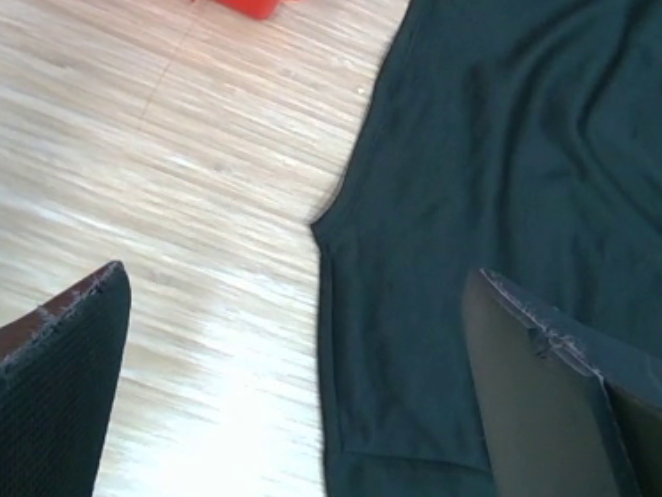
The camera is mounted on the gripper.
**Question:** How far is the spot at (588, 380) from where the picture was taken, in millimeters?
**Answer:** The camera is 90 millimeters from the spot at (588, 380).

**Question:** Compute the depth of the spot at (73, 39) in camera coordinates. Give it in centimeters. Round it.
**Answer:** About 37 centimeters from the camera.

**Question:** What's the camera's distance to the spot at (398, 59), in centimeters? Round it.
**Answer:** It's about 42 centimeters away.

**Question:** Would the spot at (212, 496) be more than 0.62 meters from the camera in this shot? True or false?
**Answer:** False

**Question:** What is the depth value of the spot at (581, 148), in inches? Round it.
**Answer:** About 18 inches.

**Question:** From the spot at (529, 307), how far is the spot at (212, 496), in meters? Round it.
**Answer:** Roughly 0.28 meters.

